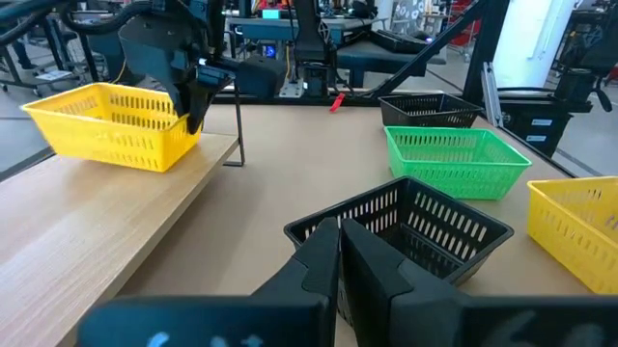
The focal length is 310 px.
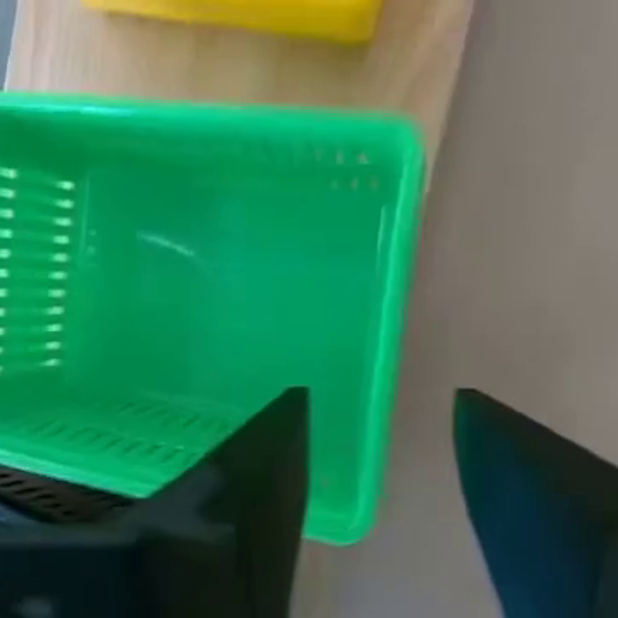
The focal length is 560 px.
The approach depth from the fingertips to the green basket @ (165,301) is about 12.5 cm.
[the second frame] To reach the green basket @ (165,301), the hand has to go left.
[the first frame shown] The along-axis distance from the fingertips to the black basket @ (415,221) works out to 21.2 cm.
